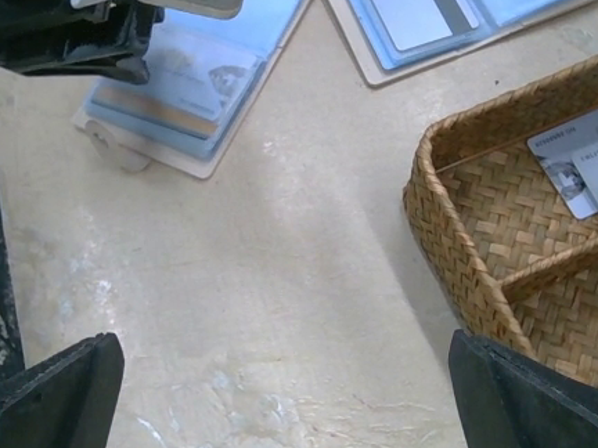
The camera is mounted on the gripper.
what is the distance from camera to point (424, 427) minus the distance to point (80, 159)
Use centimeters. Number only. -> -8.1
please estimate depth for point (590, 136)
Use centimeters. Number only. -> 33.6
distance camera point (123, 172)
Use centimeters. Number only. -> 37.3
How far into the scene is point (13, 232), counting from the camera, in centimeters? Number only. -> 36.7
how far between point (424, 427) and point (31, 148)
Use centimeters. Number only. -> 29.4
